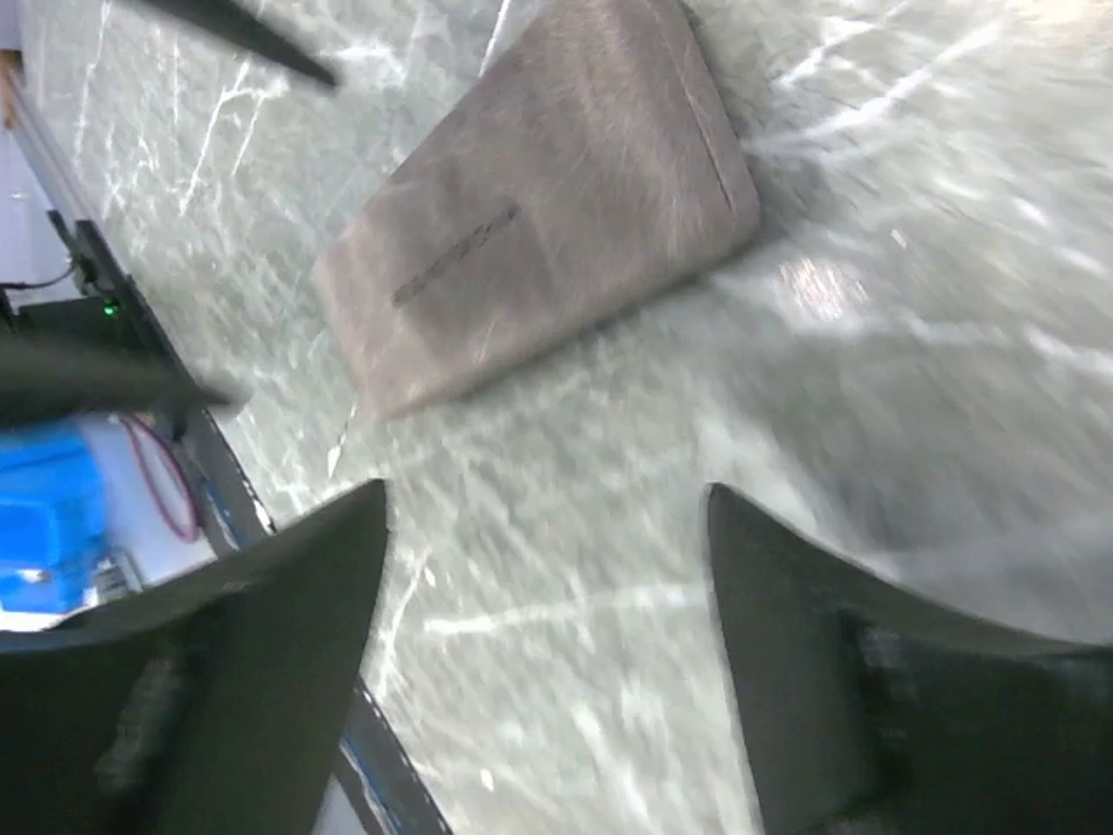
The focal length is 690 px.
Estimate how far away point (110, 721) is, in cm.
6.0
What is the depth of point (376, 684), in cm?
39.7
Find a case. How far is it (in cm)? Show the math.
Location: (539, 227)
Edge pixels: (466, 95), (587, 328)
Apparent span = √((587 − 466)² + (328 − 95)²) = 263 px
Physical span ≈ 6.7 cm
Distance from the camera = focal length × physical span ÷ apparent span = 690 × 6.7 ÷ 263 = 17.6 cm
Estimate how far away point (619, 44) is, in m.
0.14
